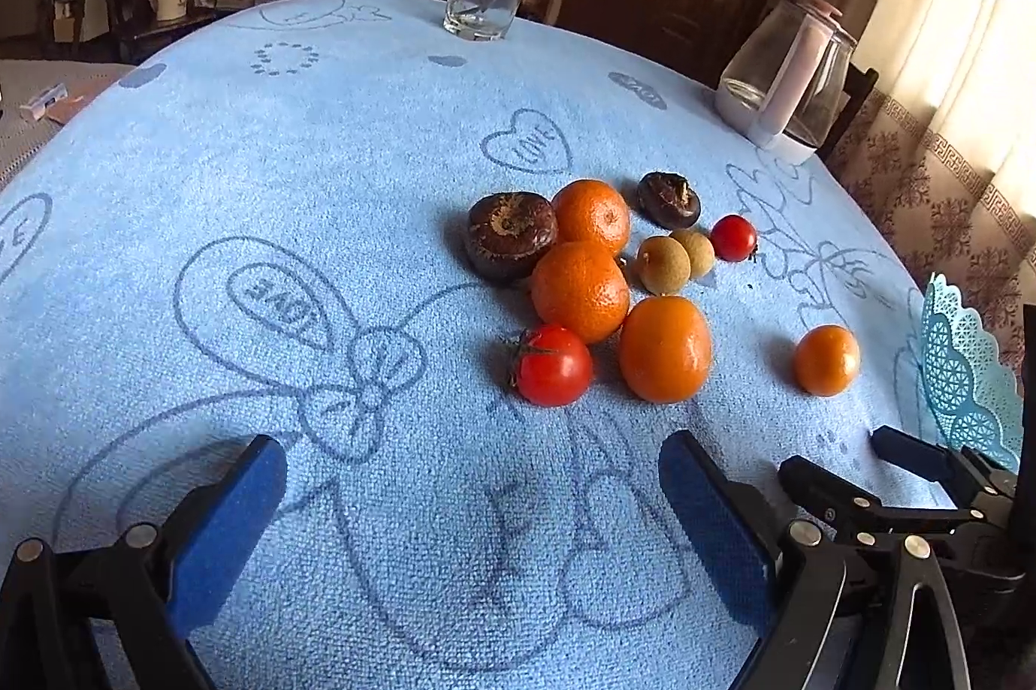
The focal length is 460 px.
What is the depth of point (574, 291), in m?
0.160
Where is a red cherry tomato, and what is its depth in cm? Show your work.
Position in the image: (553, 366)
Edge pixels: (540, 406), (566, 328)
Size in the image = sqrt((566 - 540)^2 + (406 - 328)^2) = 82 px
Real size: about 2.7 cm
Distance from the camera = focal length * real size / size in the image = 460 * 2.7 / 82 = 15.1 cm
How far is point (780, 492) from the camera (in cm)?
14.9
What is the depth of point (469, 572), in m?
0.110
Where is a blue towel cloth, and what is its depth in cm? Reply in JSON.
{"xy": [474, 590], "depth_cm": 10.7}
